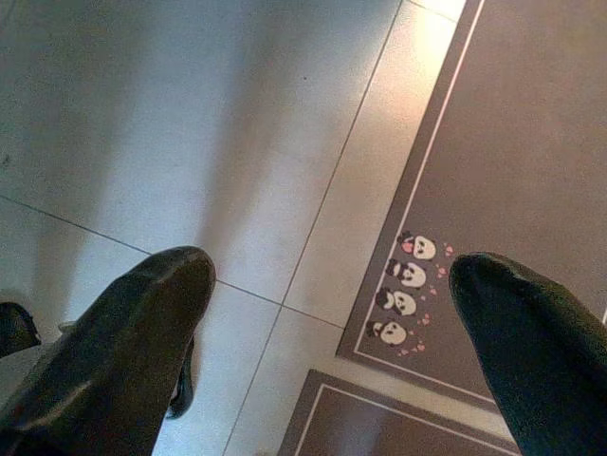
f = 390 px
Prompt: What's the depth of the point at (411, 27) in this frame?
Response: about 64.9 cm

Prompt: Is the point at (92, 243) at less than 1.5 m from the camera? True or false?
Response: true

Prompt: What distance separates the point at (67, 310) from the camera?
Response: about 61.2 cm

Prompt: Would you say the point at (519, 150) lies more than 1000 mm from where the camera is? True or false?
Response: false

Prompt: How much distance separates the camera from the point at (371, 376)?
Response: about 62.5 cm

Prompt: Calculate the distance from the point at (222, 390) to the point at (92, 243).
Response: about 31.6 cm

